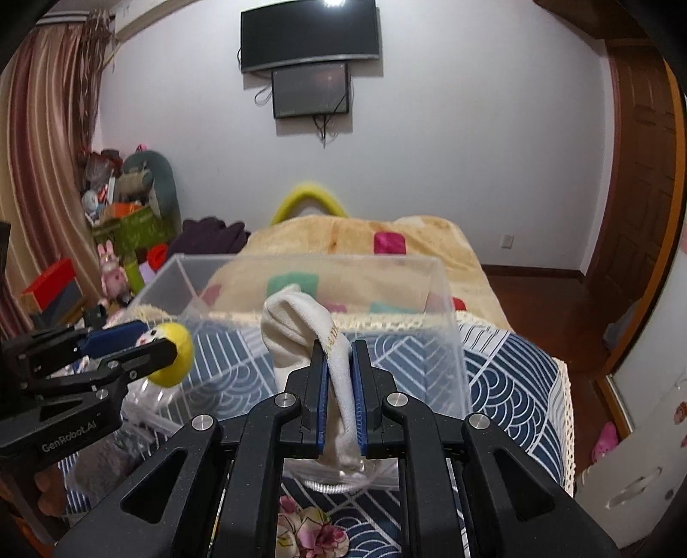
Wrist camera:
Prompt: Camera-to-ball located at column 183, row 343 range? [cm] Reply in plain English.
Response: Its depth is about 15.7 cm.

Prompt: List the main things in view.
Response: Grippers, white cloth, yellow toy, clear bin, patterned tablecloth, blanket, screens, curtain, door

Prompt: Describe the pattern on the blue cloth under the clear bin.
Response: White curved and straight lines

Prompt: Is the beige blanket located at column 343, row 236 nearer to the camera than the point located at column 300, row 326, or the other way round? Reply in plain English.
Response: It's the point located at column 300, row 326.

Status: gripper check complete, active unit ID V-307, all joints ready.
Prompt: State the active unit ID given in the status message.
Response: V-307

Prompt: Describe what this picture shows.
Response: Black robotic grippers hold a white cloth and a yellow toy over a clear plastic bin in a room with a blanket-covered bed and a wall-mounted screen.

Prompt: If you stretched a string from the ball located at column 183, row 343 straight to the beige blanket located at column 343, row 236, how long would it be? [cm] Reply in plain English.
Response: Approximately 57.5 cm.

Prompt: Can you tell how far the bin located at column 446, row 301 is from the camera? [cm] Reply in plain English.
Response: About 16.1 cm from the camera.

